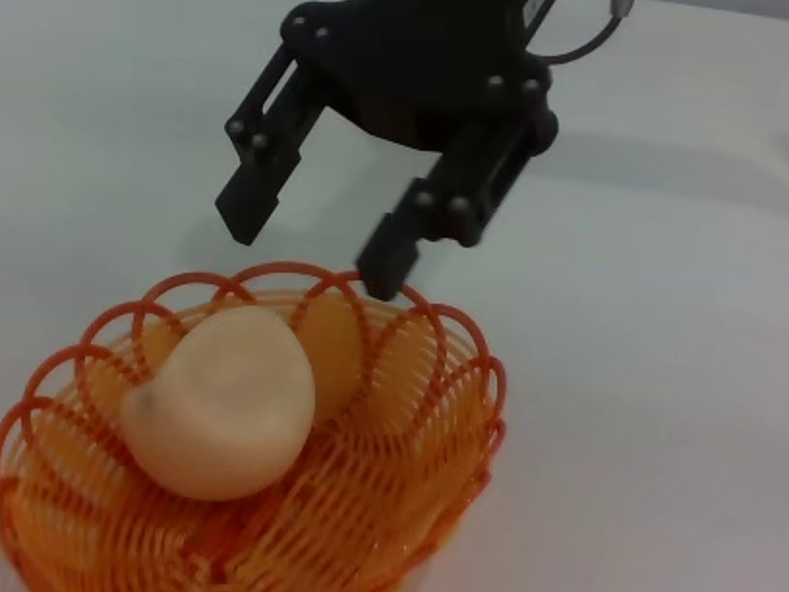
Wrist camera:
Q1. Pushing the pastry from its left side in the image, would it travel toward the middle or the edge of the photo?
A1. The middle.

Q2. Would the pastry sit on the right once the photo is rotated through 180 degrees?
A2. Yes.

